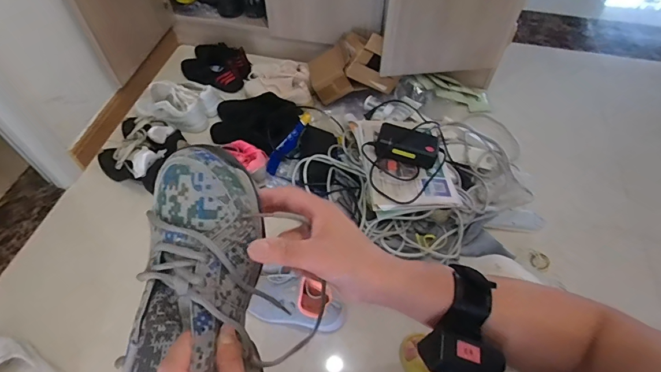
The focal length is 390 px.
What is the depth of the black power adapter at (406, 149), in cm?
97.3
